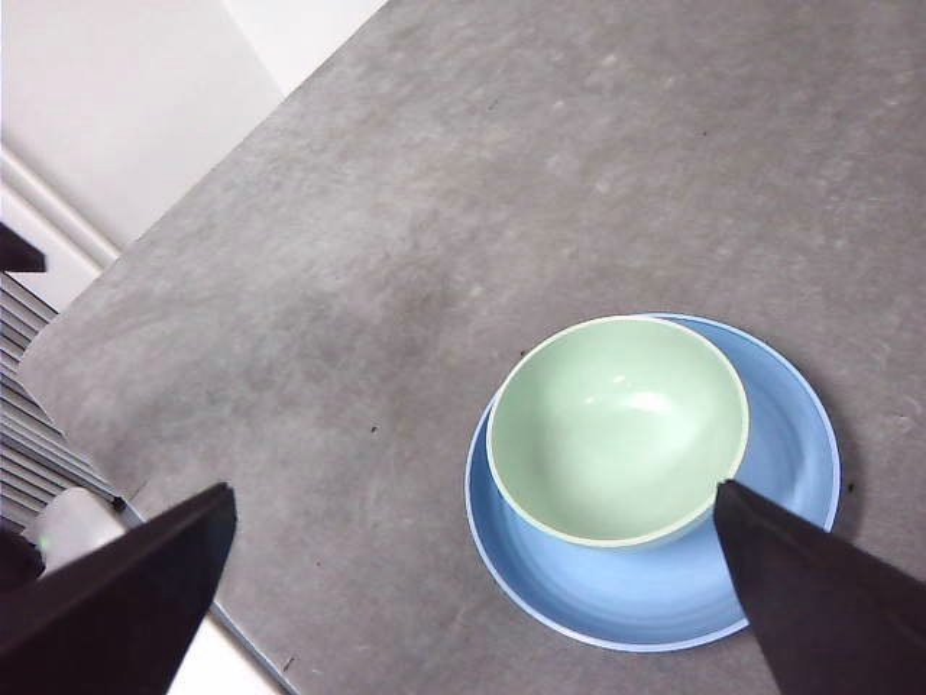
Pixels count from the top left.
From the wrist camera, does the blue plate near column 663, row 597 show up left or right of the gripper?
For the blue plate near column 663, row 597, it's right.

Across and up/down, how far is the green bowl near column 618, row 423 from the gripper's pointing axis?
The alignment correction needed for the green bowl near column 618, row 423 in the gripper frame is 8.7 centimetres right and 11.6 centimetres down.

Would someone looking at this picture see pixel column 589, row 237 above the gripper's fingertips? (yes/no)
Yes.

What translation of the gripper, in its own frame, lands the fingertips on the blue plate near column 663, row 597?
Shift 9.5 centimetres right, 16.7 centimetres down and 15.9 centimetres forward.

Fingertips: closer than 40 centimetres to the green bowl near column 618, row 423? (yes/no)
yes

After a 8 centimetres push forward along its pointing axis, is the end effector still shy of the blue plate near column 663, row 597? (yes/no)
yes

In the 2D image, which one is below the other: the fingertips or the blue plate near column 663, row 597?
In the 2D image, the blue plate near column 663, row 597 is below the fingertips.

